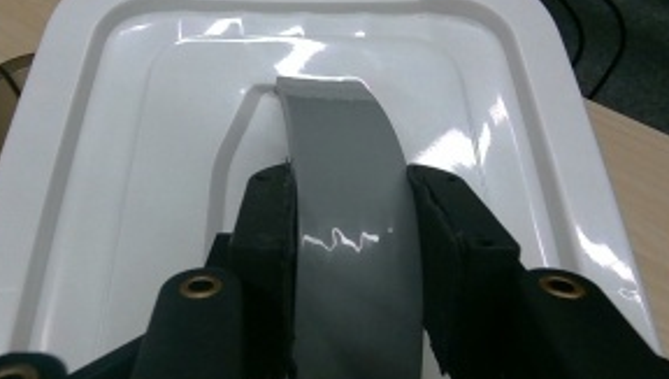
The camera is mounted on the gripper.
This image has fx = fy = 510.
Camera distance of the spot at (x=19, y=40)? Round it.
41cm.

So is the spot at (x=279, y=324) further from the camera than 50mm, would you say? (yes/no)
Yes.

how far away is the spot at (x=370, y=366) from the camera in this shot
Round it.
9cm.

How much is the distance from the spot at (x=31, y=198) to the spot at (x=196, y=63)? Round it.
7cm.

